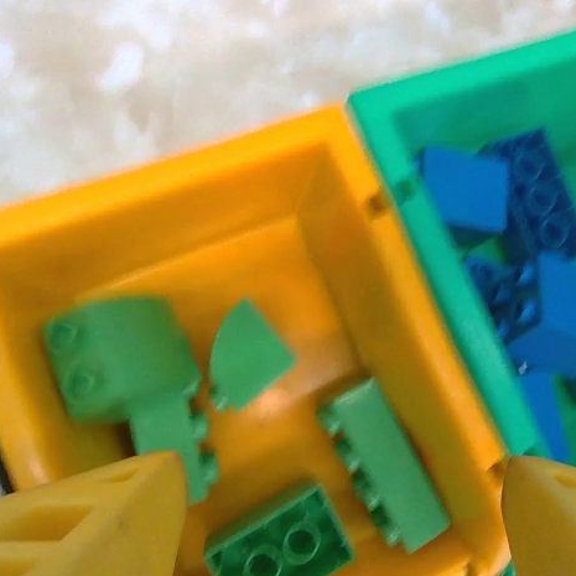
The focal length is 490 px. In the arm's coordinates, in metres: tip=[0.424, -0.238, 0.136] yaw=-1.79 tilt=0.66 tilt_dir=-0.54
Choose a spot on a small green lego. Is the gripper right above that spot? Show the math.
Small green lego: pixel (252, 358)
Going straight down, the gripper lands at: (276, 427)
Offset right in the image ≈ -0.013 m
Offset up in the image ≈ 0.028 m
Image right, in the arm's axes = (cos(yaw), sin(yaw)) = (cos(-1.79), sin(-1.79)) = (-0.217, -0.976)
Image up, in the arm's axes = (-sin(yaw), cos(yaw)) = (0.976, -0.217)
Move = offset right * image right + offset up * image up = -0.013 * (-0.217, -0.976) + 0.028 * (0.976, -0.217) = (0.030, 0.007) m
Goal = tip + move = (0.424, -0.238) + (0.030, 0.007) = (0.454, -0.231) m
Distance to move = sqrt(0.030^2 + 0.007^2) = 0.031 m
Lined up (within 0.02 m)? 0.031 >= 0.02, so no
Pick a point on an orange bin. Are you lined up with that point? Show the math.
Orange bin: pixel (276, 216)
Going straight down, the gripper lands at: (276, 427)
Offset right in the image ≈ -0.004 m
Offset up in the image ≈ 0.088 m
Image right, in the arm's axes = (cos(yaw), sin(yaw)) = (cos(-1.79), sin(-1.79)) = (-0.217, -0.976)
Image up, in the arm's axes = (-sin(yaw), cos(yaw)) = (0.976, -0.217)
Move = offset right * image right + offset up * image up = -0.004 * (-0.217, -0.976) + 0.088 * (0.976, -0.217) = (0.087, -0.015) m
Goal = tip + move = (0.424, -0.238) + (0.087, -0.015) = (0.511, -0.253) m
Distance to move = sqrt(0.087^2 + (-0.015)^2) = 0.088 m
Lined up (within 0.02 m)? 0.088 >= 0.02, so no
